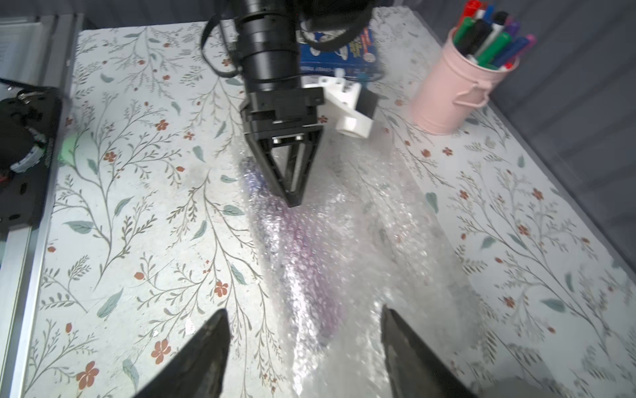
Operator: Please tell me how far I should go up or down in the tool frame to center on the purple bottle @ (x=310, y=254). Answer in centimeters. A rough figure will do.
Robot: down 10
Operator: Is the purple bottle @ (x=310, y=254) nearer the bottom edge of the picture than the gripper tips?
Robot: no
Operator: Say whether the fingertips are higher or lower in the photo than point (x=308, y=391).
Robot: higher
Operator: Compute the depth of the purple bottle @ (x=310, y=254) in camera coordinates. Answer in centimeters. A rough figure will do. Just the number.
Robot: 28
